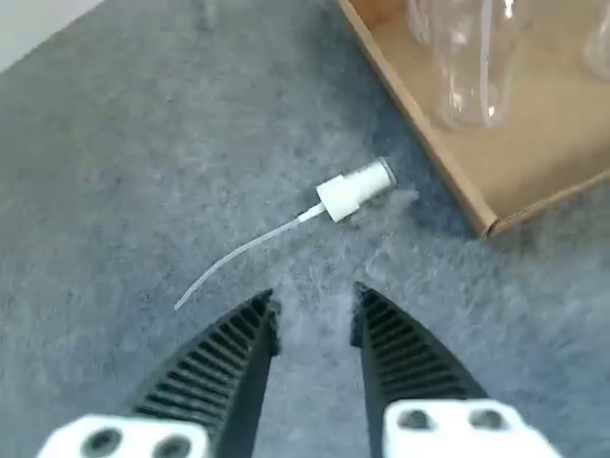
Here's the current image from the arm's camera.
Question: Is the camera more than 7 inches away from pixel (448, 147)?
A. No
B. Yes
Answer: B. Yes

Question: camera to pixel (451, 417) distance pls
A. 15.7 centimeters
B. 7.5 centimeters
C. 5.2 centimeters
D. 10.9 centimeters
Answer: B. 7.5 centimeters

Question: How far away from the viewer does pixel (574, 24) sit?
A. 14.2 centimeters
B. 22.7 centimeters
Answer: B. 22.7 centimeters

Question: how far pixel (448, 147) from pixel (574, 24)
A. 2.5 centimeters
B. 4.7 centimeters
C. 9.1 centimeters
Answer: C. 9.1 centimeters

